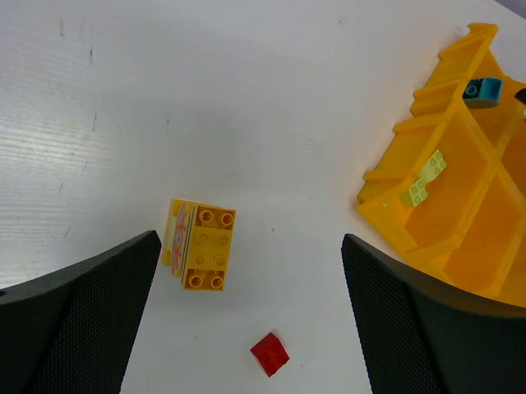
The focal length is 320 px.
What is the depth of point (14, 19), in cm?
26.1
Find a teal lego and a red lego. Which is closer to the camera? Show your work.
Teal lego: at (481, 91), depth ≈ 45.2 cm
Red lego: at (269, 354), depth ≈ 36.0 cm
Comparison: 36.0 < 45.2
Answer: red lego
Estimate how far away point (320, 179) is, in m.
0.402
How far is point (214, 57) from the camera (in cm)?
33.6
